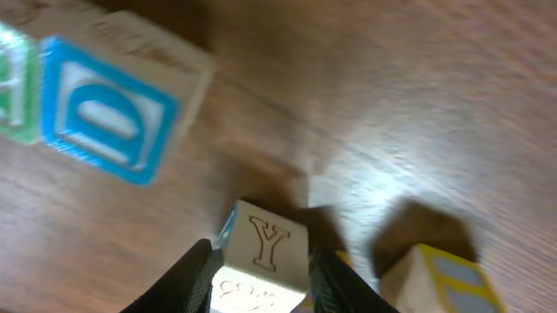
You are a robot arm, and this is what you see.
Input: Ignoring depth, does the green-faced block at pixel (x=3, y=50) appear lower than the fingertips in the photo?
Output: No
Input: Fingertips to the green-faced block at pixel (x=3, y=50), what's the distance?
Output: About 8.4 cm
